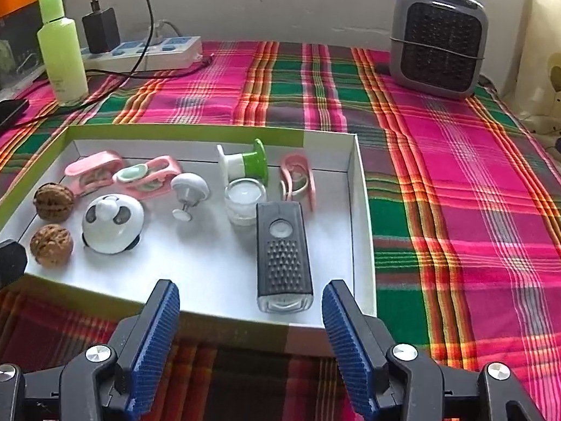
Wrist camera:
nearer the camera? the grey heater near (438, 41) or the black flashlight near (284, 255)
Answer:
the black flashlight
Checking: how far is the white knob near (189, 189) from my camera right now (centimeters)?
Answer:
21.9 centimeters
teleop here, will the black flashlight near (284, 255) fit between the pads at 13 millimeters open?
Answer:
no
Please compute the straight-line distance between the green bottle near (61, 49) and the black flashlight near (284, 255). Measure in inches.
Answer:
14.1 inches
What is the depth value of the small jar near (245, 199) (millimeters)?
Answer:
210 millimeters
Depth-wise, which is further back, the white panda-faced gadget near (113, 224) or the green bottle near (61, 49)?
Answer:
the green bottle
